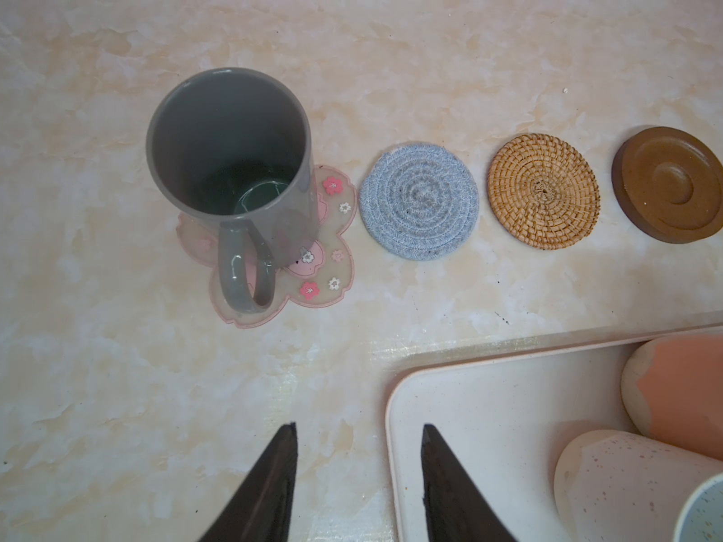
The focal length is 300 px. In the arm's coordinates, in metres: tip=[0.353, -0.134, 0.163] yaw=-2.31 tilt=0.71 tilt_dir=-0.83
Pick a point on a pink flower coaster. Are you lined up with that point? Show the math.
Pink flower coaster: at (329, 262)
Spot straight below the gripper: (345, 382)
Gap right in the image ≈ -0.014 m
Gap up in the image ≈ 0.091 m
Image right, in the arm's axes = (cos(yaw), sin(yaw)) = (cos(-2.31), sin(-2.31)) = (-0.674, -0.739)
Image up, in the arm's axes = (-sin(yaw), cos(yaw)) = (0.739, -0.674)
Move = gap right × image right + gap up × image up = -0.014 × (-0.674, -0.739) + 0.091 × (0.739, -0.674) = (0.077, -0.051) m
New position = tip + move = (0.353, -0.134) + (0.077, -0.051) = (0.430, -0.185) m
Length of the move = √(0.077² + (-0.051)²) = 0.092 m
Lined up (within 0.02 m)? 0.092 ≥ 0.02, so no
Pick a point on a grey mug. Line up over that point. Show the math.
Grey mug: at (230, 155)
Spot straight below the gripper: (345, 382)
Gap right in the image ≈ -0.083 m
Gap up in the image ≈ 0.148 m
Image right, in the arm's axes = (cos(yaw), sin(yaw)) = (cos(-2.31), sin(-2.31)) = (-0.674, -0.739)
Image up, in the arm's axes = (-sin(yaw), cos(yaw)) = (0.739, -0.674)
Move = gap right × image right + gap up × image up = -0.083 × (-0.674, -0.739) + 0.148 × (0.739, -0.674) = (0.165, -0.038) m
New position = tip + move = (0.353, -0.134) + (0.165, -0.038) = (0.518, -0.172) m
Length of the move = √(0.165² + (-0.038)²) = 0.169 m
Lined up already (within 0.02 m)? 0.169 ≥ 0.02, so no
